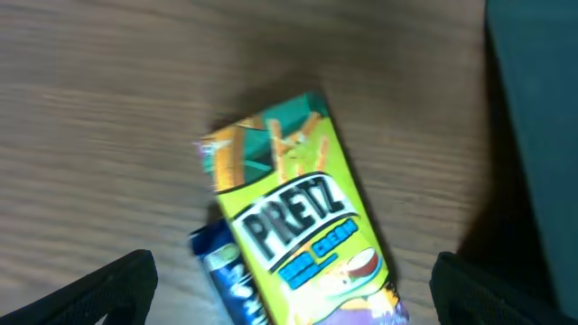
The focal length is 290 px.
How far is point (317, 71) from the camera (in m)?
0.195
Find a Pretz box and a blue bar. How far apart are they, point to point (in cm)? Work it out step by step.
Pretz box: at (298, 227), depth ≈ 16.8 cm
Blue bar: at (227, 282), depth ≈ 17.7 cm
Difference across the image ≈ 5.6 cm
Depth difference = 17.7 - 16.8 = 0.9 cm
Distance = √(difference across the image² + depth difference²) = √(5.6² + 0.9²) = 5.7 cm
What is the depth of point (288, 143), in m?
0.169
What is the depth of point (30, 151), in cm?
20.1
